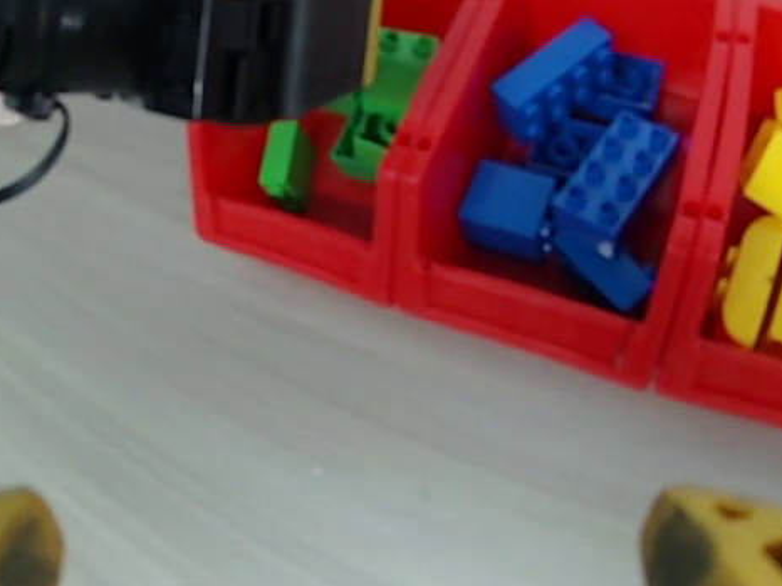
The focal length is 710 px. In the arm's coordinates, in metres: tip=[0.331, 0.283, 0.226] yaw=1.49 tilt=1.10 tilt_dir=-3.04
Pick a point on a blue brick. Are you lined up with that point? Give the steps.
Blue brick: at (505, 205)
Spot straight below the gripper: (532, 573)
Error right in the picture ≈ 0.006 m, ignoring height (the point only appears left of the landing spot because of the viewpoint)
Error up in the picture ≈ 0.160 m
Picture right, in the arm's axes = (cos(yaw), sin(yaw)) = (cos(1.49), sin(1.49)) = (0.081, 0.997)
Picture up, in the arm's axes = (-sin(yaw), cos(yaw)) = (-0.997, 0.081)
Move = error right × picture right + error up × picture up = 0.006 × (0.081, 0.997) + 0.160 × (-0.997, 0.081) = (-0.159, 0.019) m
Target = tip + move = (0.331, 0.283) + (-0.159, 0.019) = (0.172, 0.302) m
Distance to move = √((-0.159)² + 0.019²) = 0.160 m
Lined up (within 0.02 m)? 0.160 ≥ 0.02, so no
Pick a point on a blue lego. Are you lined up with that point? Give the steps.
Blue lego: at (631, 151)
Spot straight below the gripper: (532, 573)
Error right in the picture ≈ 0.068 m
Error up in the picture ≈ 0.168 m
Picture right, in the arm's axes = (cos(yaw), sin(yaw)) = (cos(1.49), sin(1.49)) = (0.081, 0.997)
Picture up, in the arm's axes = (-sin(yaw), cos(yaw)) = (-0.997, 0.081)
Move = error right × picture right + error up × picture up = 0.068 × (0.081, 0.997) + 0.168 × (-0.997, 0.081) = (-0.162, 0.081) m
Target = tip + move = (0.331, 0.283) + (-0.162, 0.081) = (0.169, 0.364) m
Distance to move = √((-0.162)² + 0.081²) = 0.181 m
Lined up (within 0.02 m)? 0.181 ≥ 0.02, so no
